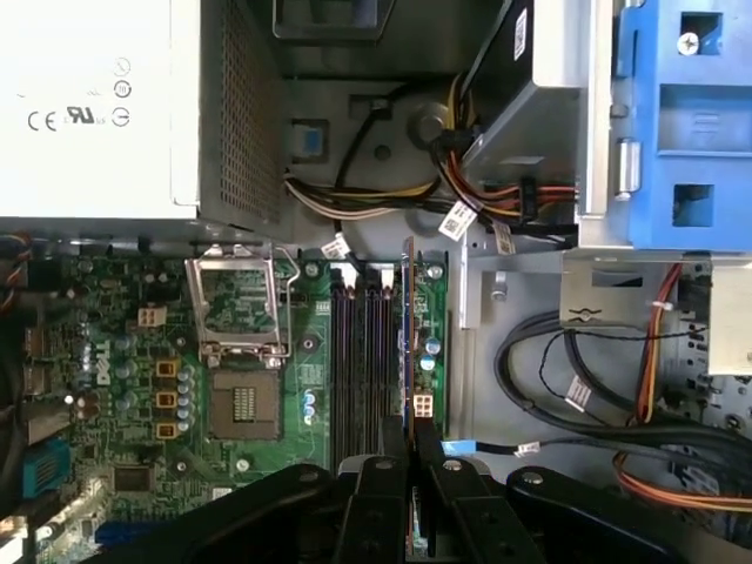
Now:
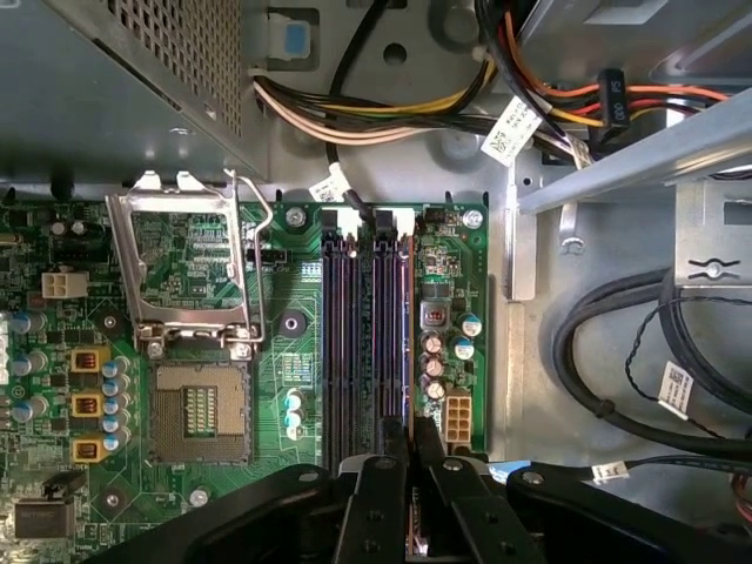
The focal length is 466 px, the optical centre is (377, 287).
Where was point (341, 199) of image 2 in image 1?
[343, 257]
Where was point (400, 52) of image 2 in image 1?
[386, 151]
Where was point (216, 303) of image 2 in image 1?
[256, 329]
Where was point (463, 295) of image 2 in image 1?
[429, 325]
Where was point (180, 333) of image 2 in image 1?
[232, 350]
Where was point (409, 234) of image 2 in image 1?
[390, 285]
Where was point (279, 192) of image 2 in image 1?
[299, 250]
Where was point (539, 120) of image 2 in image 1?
[475, 214]
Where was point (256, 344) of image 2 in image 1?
[284, 358]
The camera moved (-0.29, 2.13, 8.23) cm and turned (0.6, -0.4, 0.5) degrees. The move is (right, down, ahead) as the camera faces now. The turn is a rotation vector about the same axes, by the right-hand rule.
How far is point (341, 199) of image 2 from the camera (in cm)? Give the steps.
Match in image 1: (343, 257)
Lens distortion: small
Corrected for the turn = (343, 257) rotated by (-0.6, 0.4, -0.5) degrees = (346, 262)
Shift in y = 262 - 199 = 63 px
Pixels from centre = 262 - 287 = -25 px
Depth = (focal length * move down - pixels from centre * move ahead) / shift = (466 * 2.13 - (-25) * 8.23) / 63 = (992.58 - (-205.75)) / 63 = 1198.33 / 63 = 19.0 cm
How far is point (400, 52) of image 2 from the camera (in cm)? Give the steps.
Match in image 1: (386, 151)
Lens distortion: small
Corrected for the turn = (386, 151) rotated by (-0.6, 0.4, -0.5) degrees = (388, 156)
Shift in y = 156 - 52 = 104 px
Pixels from centre = 156 - 287 = -131 px
Depth = (focal length * move down - pixels from centre * move ahead) / shift = (466 * 2.13 - (-131) * 8.23) / 104 = (992.58 - (-1078.13)) / 104 = 2070.71 / 104 = 19.9 cm
